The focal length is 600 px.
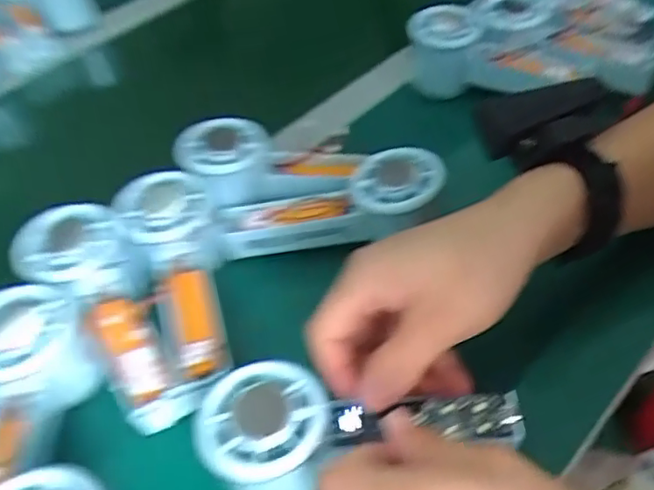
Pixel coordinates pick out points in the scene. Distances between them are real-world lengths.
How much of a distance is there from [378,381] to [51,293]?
0.657 feet

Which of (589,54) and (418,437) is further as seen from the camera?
(589,54)

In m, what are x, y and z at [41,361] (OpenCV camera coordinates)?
(-0.153, 0.063, 0.338)

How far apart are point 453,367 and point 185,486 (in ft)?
0.518

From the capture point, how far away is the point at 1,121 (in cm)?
65.0

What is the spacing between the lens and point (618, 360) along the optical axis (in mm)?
363

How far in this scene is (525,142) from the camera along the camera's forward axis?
1.024 ft

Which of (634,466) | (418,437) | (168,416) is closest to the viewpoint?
(418,437)

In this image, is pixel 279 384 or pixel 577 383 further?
pixel 577 383

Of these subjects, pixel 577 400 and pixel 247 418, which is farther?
pixel 577 400

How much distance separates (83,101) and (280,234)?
1.660 ft

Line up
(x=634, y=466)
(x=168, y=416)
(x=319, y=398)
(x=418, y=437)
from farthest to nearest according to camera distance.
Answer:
1. (x=634, y=466)
2. (x=168, y=416)
3. (x=319, y=398)
4. (x=418, y=437)

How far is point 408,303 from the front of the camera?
289 millimetres

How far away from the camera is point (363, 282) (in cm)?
29.6

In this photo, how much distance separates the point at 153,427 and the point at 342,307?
0.440 ft

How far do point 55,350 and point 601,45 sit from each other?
0.463m

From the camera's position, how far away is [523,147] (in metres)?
0.314

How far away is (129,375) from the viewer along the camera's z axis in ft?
1.125

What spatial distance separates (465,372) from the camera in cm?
32.0

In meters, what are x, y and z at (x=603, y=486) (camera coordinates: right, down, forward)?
(0.196, 0.172, 0.410)

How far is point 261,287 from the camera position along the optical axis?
424 millimetres

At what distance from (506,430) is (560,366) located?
0.086 metres

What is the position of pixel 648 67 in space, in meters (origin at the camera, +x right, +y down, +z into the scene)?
(0.258, -0.143, 0.460)
